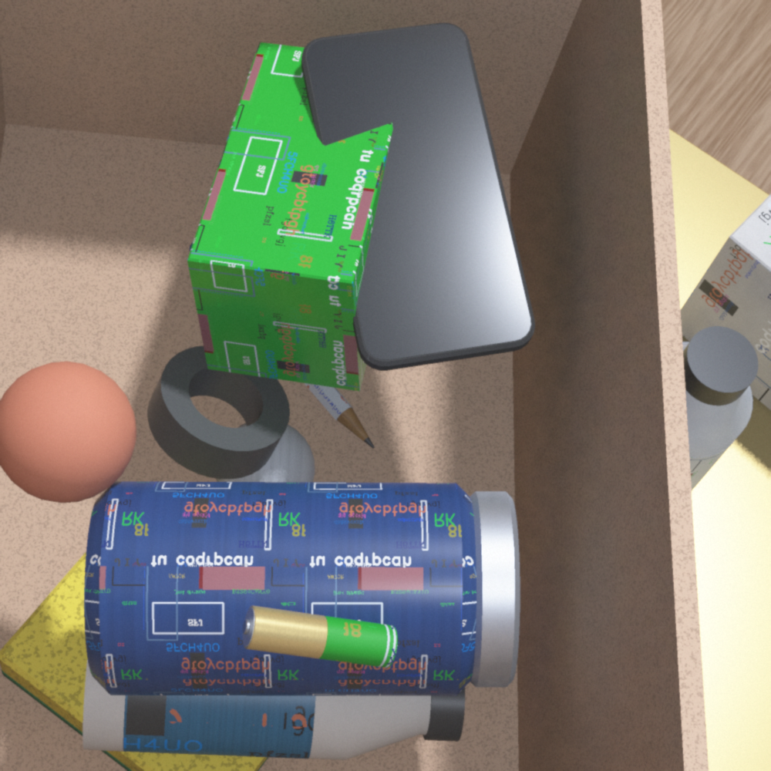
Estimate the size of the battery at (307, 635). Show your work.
Actual size ≈ 5.2 cm
Edges: (243, 626), (396, 648)
Size in pixels = √((396 - 243)² + (648 - 626)²) = 155 px
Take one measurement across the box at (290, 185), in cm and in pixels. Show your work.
Actual size ≈ 12.2 cm
Edges: (269, 377), (303, 78)
Size in pixels = √((303 - 269)² + (377 - 78)²) = 301 px
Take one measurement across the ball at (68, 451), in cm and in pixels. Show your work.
Actual size ≈ 4.9 cm
Edges: (68, 361), (68, 502)
Size in pixels = 502 - 361 = 141 px
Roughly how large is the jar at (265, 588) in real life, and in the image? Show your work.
Actual size ≈ 14.8 cm
Edges: (84, 588), (519, 589)
Size in pixels = √((519 - 84)² + (589 - 588)²) = 435 px
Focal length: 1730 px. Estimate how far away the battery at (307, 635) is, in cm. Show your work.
Depth = focal length · actual size / size in pixels = 1730 · 5.2 / 155 = 58.0 cm
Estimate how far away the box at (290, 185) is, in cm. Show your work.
Depth = focal length · actual size / size in pixels = 1730 · 12.2 / 301 = 70.1 cm
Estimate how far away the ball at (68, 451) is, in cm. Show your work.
Depth = focal length · actual size / size in pixels = 1730 · 4.9 / 141 = 60.1 cm
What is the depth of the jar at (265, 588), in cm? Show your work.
Depth = focal length · actual size / size in pixels = 1730 · 14.8 / 435 = 58.9 cm
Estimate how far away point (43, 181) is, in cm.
81.3
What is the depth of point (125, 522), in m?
0.60
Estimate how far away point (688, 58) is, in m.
1.84
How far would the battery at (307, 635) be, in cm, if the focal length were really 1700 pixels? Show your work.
Depth = focal length · actual size / size in pixels = 1700 · 5.2 / 155 = 57.0 cm
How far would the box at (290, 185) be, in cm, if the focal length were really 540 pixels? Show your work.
Depth = focal length · actual size / size in pixels = 540 · 12.2 / 301 = 21.9 cm
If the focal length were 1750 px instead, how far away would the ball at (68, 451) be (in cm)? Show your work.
Depth = focal length · actual size / size in pixels = 1750 · 4.9 / 141 = 60.8 cm
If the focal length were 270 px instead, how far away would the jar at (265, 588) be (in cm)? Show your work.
Depth = focal length · actual size / size in pixels = 270 · 14.8 / 435 = 9.2 cm
